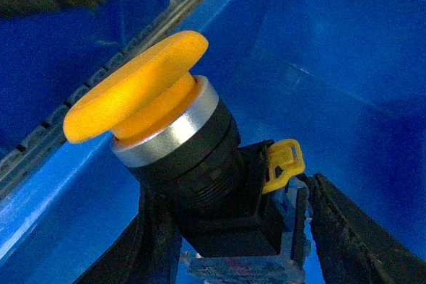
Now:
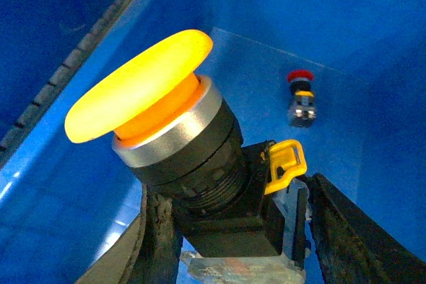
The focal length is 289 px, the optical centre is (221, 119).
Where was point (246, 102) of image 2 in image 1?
hidden
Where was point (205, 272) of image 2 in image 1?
moved
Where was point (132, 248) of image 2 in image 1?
on the gripper
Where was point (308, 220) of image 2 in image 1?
on the gripper
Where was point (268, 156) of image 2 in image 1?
on the gripper
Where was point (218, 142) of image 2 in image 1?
moved
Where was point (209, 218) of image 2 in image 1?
moved
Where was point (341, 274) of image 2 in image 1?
on the gripper
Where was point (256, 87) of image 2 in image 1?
hidden
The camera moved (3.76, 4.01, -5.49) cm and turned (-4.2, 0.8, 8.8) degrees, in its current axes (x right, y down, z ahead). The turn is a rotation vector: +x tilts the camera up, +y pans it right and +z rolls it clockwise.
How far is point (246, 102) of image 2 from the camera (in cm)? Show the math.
In image 1: hidden, so can't triangulate
Depth by eye ≈ 42.9 cm
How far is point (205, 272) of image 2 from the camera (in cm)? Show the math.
In image 1: it moved, so can't triangulate
Depth by eye ≈ 9.5 cm
